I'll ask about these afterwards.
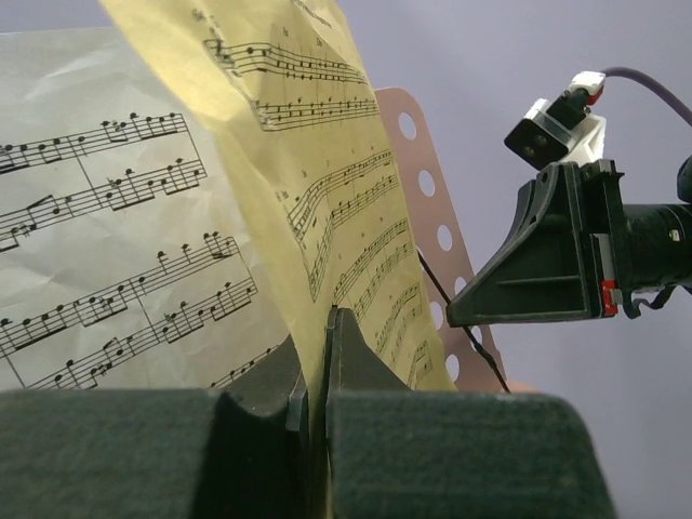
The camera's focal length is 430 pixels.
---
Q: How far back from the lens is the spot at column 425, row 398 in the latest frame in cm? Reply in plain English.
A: The spot at column 425, row 398 in the latest frame has a depth from the camera of 3.4 cm.
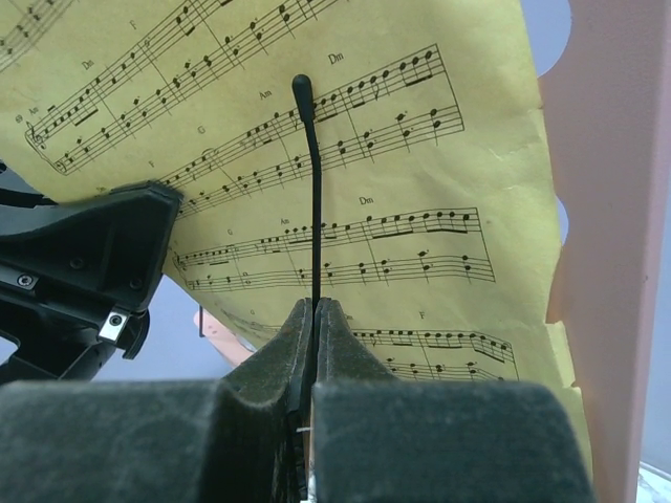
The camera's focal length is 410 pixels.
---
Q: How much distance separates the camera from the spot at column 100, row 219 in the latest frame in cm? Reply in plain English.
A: The distance from the camera to the spot at column 100, row 219 in the latest frame is 18.8 cm.
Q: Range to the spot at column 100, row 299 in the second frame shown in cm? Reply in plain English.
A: The distance between the lens and the spot at column 100, row 299 in the second frame shown is 21.8 cm.
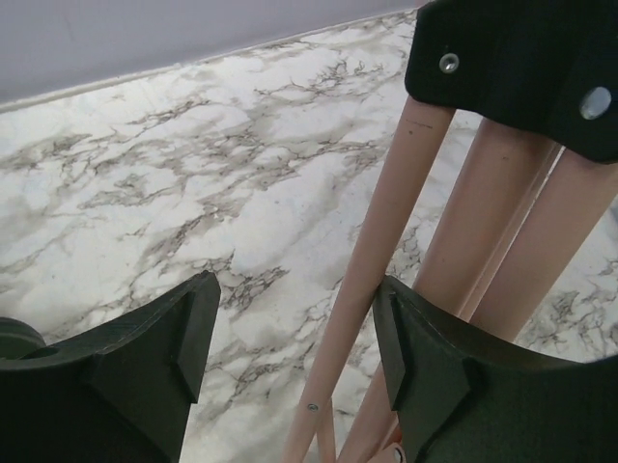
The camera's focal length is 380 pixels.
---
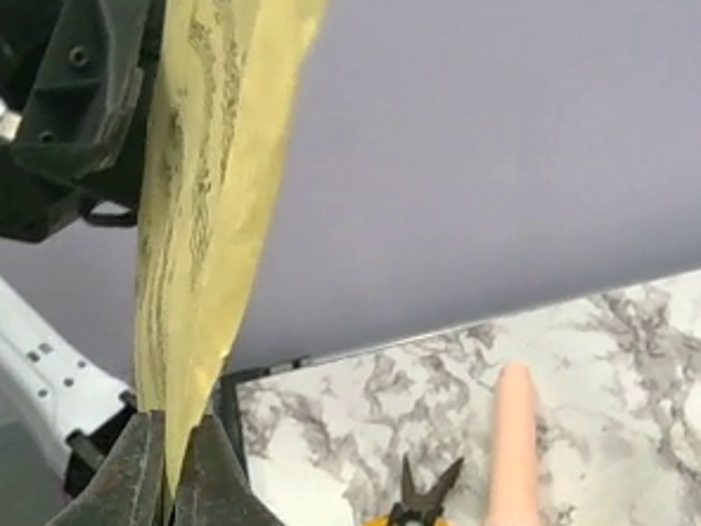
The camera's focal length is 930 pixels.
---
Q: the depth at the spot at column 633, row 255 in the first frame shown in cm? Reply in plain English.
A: The spot at column 633, row 255 in the first frame shown sits 25.8 cm from the camera.
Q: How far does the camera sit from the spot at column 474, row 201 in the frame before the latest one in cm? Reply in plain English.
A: Along the camera's viewing axis, the spot at column 474, row 201 in the frame before the latest one is 11.1 cm out.
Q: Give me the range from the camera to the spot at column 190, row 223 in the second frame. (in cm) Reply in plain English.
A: The spot at column 190, row 223 in the second frame appears at a camera distance of 19.0 cm.
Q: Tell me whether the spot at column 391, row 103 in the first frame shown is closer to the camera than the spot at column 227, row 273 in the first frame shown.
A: No
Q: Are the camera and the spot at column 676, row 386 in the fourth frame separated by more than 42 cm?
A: Yes
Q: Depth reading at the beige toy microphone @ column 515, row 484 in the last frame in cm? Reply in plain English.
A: Looking through the camera, the beige toy microphone @ column 515, row 484 in the last frame is about 63.5 cm away.
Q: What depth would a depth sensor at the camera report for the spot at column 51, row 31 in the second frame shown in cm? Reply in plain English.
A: The estimated depth of the spot at column 51, row 31 in the second frame shown from the camera is 14.0 cm.
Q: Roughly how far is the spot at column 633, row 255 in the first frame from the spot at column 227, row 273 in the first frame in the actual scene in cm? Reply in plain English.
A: The segment joining the spot at column 633, row 255 in the first frame and the spot at column 227, row 273 in the first frame has a length of 24.0 cm.
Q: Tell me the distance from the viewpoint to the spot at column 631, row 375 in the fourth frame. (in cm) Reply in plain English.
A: Looking through the camera, the spot at column 631, row 375 in the fourth frame is about 77.7 cm away.
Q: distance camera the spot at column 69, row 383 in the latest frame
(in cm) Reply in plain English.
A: The photo places the spot at column 69, row 383 in the latest frame at a depth of 58.6 cm.
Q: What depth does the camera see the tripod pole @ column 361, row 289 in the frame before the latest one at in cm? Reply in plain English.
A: In camera coordinates, the tripod pole @ column 361, row 289 in the frame before the latest one has a depth of 13.7 cm.
